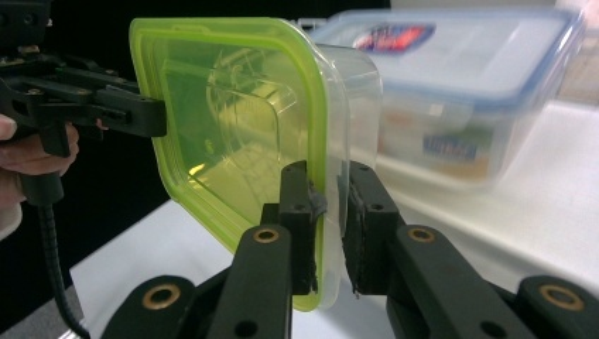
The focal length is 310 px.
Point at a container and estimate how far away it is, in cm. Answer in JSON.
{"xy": [471, 62], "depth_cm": 18.1}
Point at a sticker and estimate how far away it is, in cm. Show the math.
Position in the image: (393, 38)
Edge pixels: (358, 38), (427, 38)
Span in the image = 427 − 358 = 69 px
Physical span ≈ 5.2 cm
Depth = focal length × physical span ÷ span in the image = 310 × 5.2 ÷ 69 = 23.4 cm
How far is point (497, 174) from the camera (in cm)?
18.0
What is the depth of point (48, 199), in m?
0.246
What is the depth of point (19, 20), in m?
0.200
